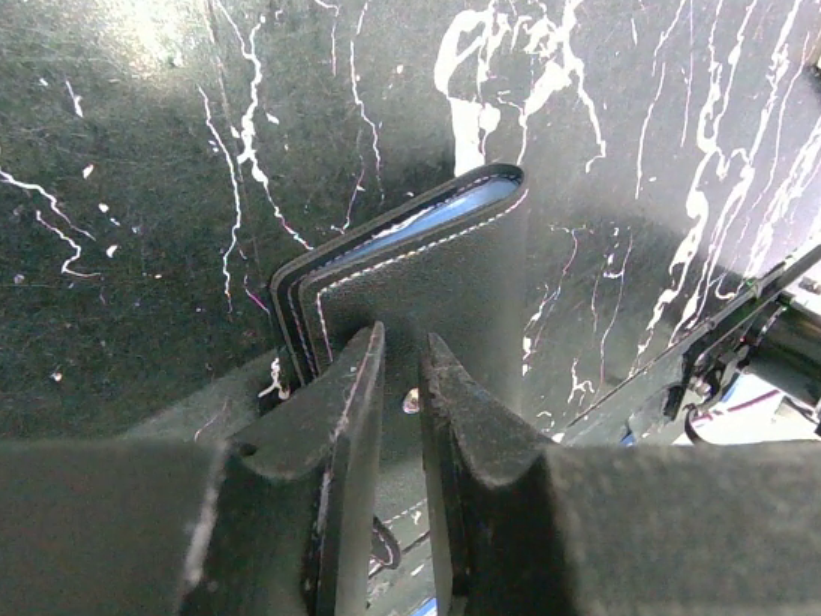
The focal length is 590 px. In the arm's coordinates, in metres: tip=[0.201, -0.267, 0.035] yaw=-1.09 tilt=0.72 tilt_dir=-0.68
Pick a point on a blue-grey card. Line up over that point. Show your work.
Blue-grey card: at (454, 209)
Going straight down, the gripper lands at: (390, 335)
Gap right in the image ≈ 0.025 m
Gap up in the image ≈ 0.026 m
Image right, in the arm's axes = (cos(yaw), sin(yaw)) = (cos(-1.09), sin(-1.09)) = (0.462, -0.887)
Image up, in the arm's axes = (-sin(yaw), cos(yaw)) = (0.887, 0.462)
Move = gap right × image right + gap up × image up = 0.025 × (0.462, -0.887) + 0.026 × (0.887, 0.462) = (0.035, -0.010) m
Target = tip + move = (0.201, -0.267) + (0.035, -0.010) = (0.236, -0.277) m
Distance to move = √(0.035² + (-0.010)²) = 0.036 m
Lined up before moving (within 0.02 m)? 0.036 ≥ 0.02, so no
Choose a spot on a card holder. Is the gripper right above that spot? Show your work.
Card holder: at (424, 287)
Going straight down, the gripper lands at: (390, 335)
Gap right in the image ≈ 0.010 m
Gap up in the image ≈ 0.011 m
Image right, in the arm's axes = (cos(yaw), sin(yaw)) = (cos(-1.09), sin(-1.09)) = (0.462, -0.887)
Image up, in the arm's axes = (-sin(yaw), cos(yaw)) = (0.887, 0.462)
Move = gap right × image right + gap up × image up = 0.010 × (0.462, -0.887) + 0.011 × (0.887, 0.462) = (0.014, -0.004) m
Target = tip + move = (0.201, -0.267) + (0.014, -0.004) = (0.215, -0.271) m
Distance to move = √(0.014² + (-0.004)²) = 0.015 m
Lined up (within 0.02 m)? 0.015 < 0.02, so yes
